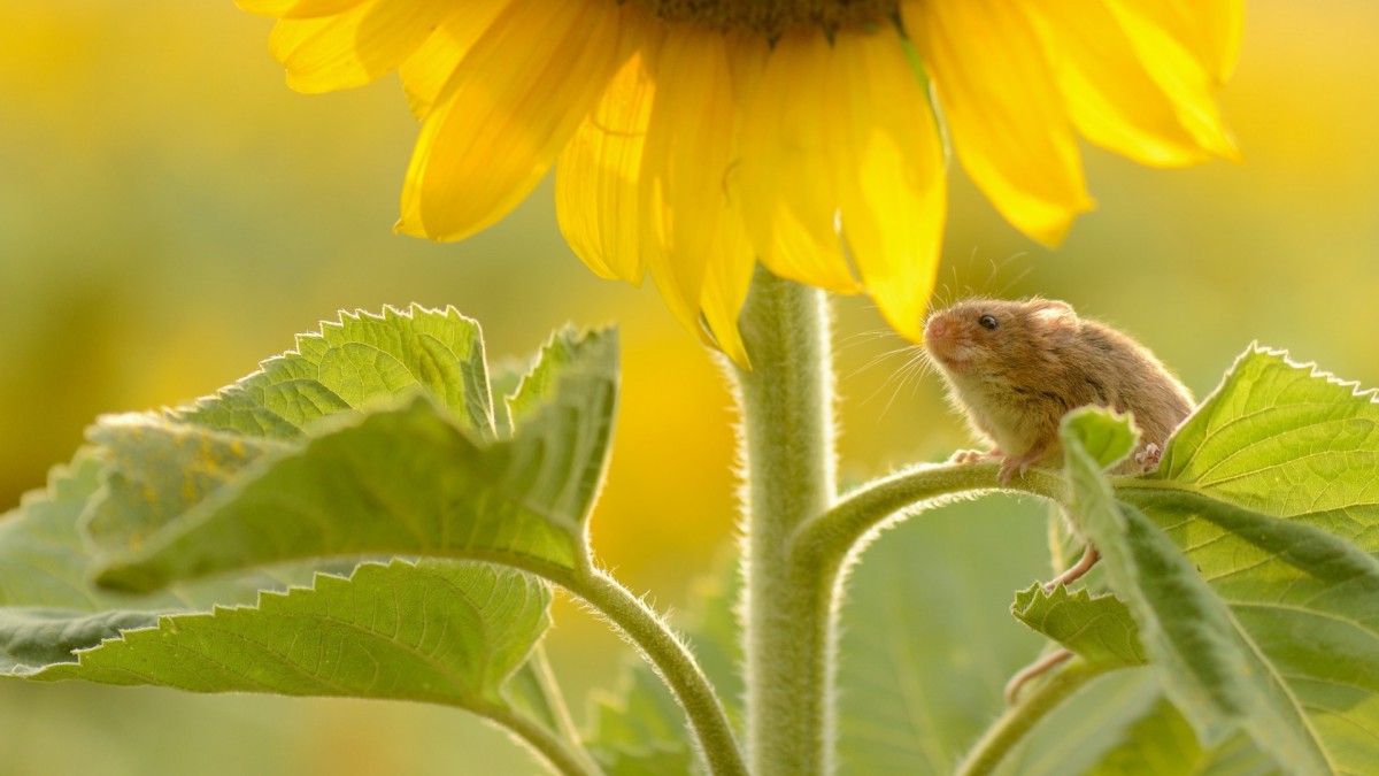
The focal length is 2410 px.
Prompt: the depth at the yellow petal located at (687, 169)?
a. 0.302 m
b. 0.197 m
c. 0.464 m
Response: c.

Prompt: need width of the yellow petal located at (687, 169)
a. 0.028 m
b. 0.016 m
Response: b.

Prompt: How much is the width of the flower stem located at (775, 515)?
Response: 0.017 m.

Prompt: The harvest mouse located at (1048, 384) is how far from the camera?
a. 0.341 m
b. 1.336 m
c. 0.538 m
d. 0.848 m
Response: c.

